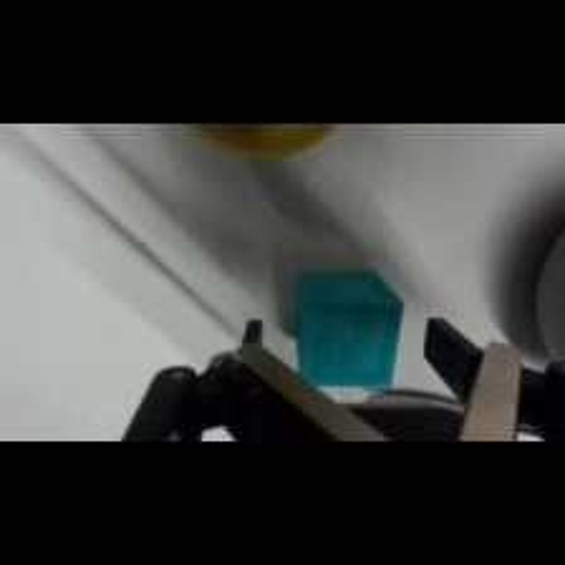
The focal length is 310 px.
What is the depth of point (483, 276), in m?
0.208
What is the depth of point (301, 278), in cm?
20.1
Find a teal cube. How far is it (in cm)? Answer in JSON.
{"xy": [349, 324], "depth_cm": 16.7}
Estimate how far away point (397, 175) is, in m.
0.187
